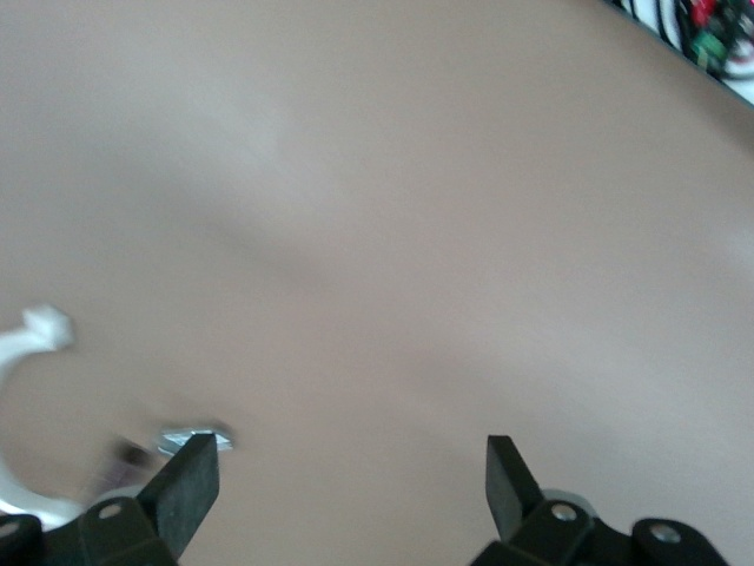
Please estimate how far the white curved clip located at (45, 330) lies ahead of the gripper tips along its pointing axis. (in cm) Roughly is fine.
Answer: 23
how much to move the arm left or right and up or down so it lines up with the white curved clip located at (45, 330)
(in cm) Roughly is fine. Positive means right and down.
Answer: (-28, -1)
